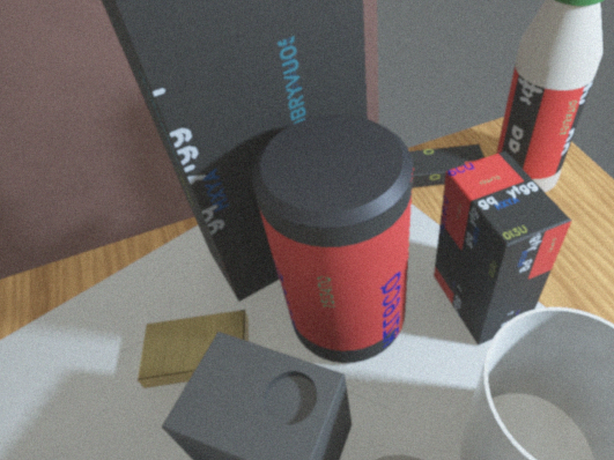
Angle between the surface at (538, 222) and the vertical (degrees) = 90
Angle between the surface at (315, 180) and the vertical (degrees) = 90
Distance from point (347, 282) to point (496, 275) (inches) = 2.7
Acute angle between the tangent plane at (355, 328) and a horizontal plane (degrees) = 90
